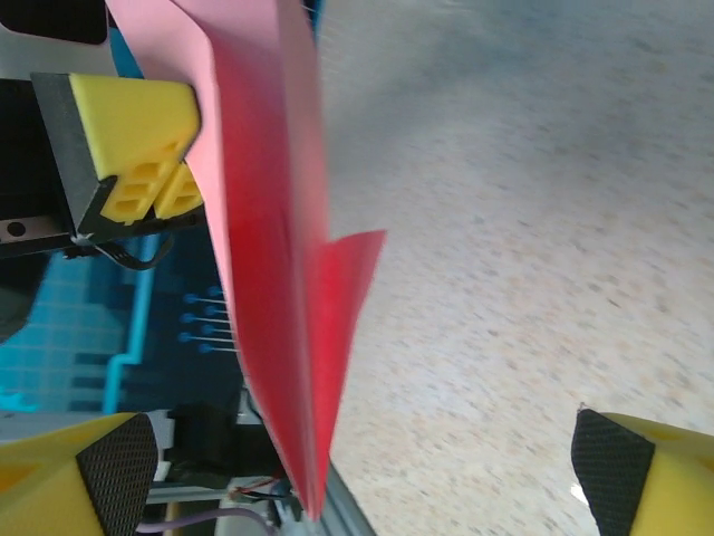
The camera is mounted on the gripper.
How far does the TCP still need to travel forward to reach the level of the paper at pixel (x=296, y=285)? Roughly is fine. 5 cm
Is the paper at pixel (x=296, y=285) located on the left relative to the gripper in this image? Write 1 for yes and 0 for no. 1
